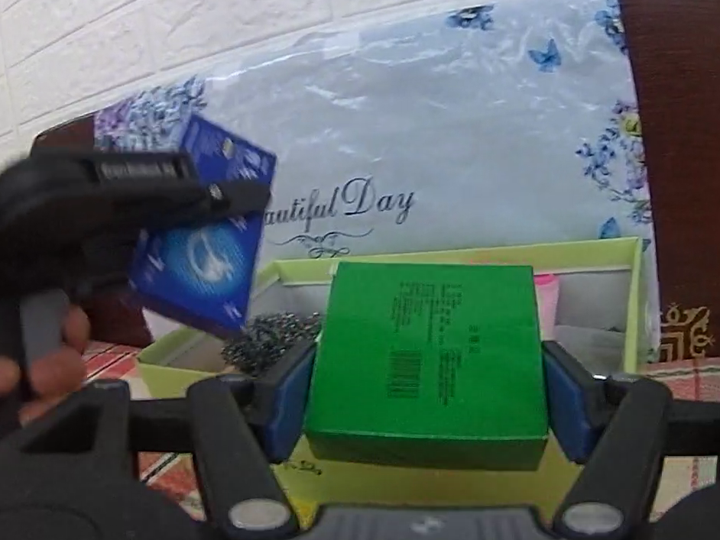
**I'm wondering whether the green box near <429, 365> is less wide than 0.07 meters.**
Yes.

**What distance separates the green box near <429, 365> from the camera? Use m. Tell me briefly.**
The camera sees the green box near <429, 365> at a depth of 0.124 meters.

